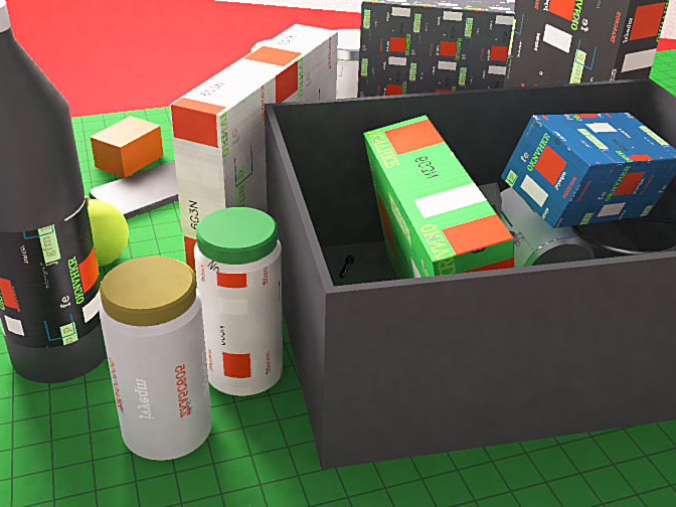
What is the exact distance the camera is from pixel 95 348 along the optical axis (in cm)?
67.1

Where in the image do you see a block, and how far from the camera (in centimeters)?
(127, 146), 94.5 centimeters

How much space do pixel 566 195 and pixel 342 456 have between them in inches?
11.30

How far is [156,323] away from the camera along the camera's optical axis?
20.51 inches

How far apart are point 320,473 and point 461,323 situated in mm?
164

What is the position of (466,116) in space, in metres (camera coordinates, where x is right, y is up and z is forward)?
(0.128, 0.138, 0.788)

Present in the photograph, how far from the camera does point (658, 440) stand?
0.634m

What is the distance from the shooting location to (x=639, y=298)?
1.846 feet

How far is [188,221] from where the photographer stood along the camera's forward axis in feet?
2.496

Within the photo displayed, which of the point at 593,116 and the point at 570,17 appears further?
the point at 570,17

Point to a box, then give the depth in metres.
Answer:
(590, 167), 0.645 metres

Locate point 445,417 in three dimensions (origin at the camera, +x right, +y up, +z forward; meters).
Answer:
(0.081, -0.124, 0.593)

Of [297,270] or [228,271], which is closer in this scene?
[228,271]

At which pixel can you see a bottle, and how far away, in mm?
(25, 200), 564 mm

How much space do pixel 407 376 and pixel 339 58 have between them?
1.700 ft

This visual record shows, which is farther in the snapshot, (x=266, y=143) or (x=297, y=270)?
(x=266, y=143)

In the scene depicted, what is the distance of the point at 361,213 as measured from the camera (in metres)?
0.828

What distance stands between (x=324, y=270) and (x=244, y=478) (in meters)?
0.183

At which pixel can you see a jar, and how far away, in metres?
(240, 299), 0.593 metres

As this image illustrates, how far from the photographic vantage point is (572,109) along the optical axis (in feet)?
2.657

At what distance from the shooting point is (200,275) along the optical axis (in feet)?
1.955
